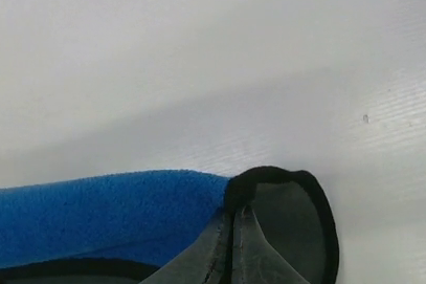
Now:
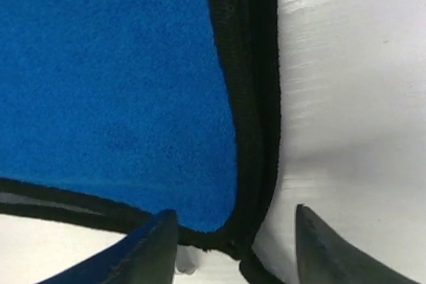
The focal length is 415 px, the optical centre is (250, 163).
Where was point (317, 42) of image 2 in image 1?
[360, 137]
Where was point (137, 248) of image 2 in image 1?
on the gripper
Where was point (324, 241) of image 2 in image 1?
on the gripper
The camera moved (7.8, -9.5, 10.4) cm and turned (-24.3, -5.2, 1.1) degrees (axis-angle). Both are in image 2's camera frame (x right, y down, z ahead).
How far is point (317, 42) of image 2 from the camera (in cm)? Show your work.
Same point in image 1: (360, 137)
Lens distortion: small
Without the rotation = (360, 137) rotated by (24.3, 5.2, -1.1) degrees = (417, -64)
Parallax in y = -64 - 42 = -106 px
Pixels from centre = -64 - 163 = -227 px
Depth = (focal length · move down - pixels from centre · move ahead) / parallax = (415 · (-9.5) - (-227) · 10.4) / (-106) = (-3942.5 - (-2360.8)) / (-106) = -1581.7 / (-106) = 14.9 cm
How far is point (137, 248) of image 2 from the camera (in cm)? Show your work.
Same point in image 1: it moves with the camera, so can't triangulate
Depth ≈ 10.1 cm
